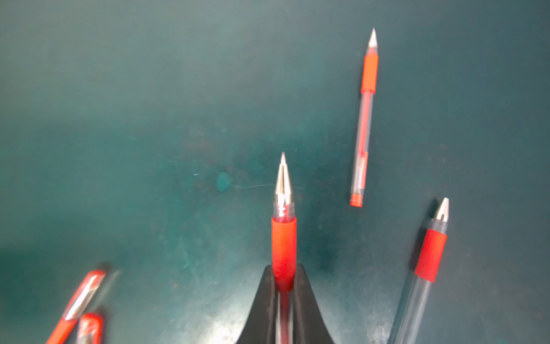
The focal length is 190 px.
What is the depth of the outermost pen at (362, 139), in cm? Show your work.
Real size ≈ 14.4 cm
Opposite edges: (356, 206), (374, 29)
Size in pixels = √((374 − 356)² + (206 − 29)²) = 178 px
Depth = focal length × real size / size in pixels = 190 × 14.4 / 178 = 15.4 cm
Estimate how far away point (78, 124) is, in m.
0.199
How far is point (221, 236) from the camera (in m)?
0.156
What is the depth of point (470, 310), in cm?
12.3
